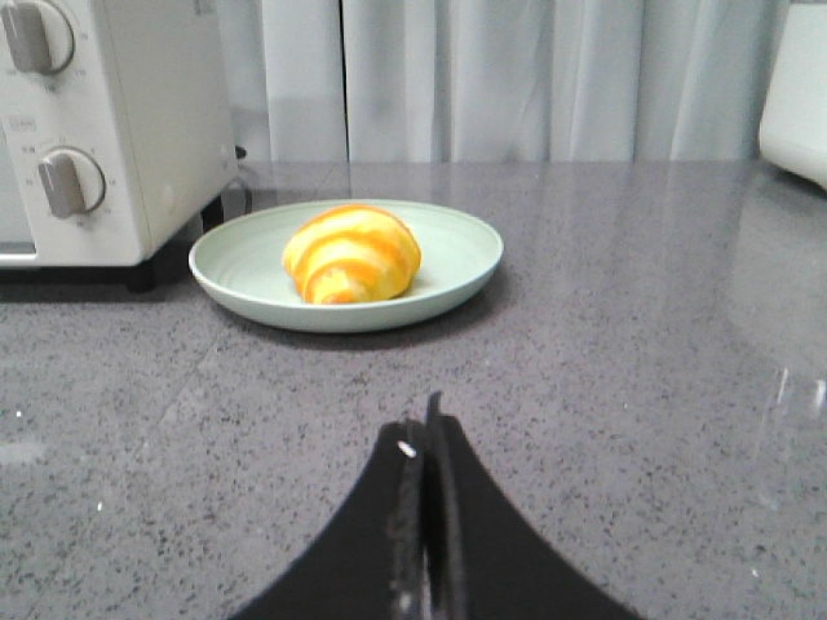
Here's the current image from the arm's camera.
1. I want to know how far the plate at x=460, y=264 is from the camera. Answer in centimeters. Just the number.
43.0
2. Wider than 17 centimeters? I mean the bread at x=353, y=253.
No.
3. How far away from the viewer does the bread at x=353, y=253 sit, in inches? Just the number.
13.8
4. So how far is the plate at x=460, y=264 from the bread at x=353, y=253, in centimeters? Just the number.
10.2
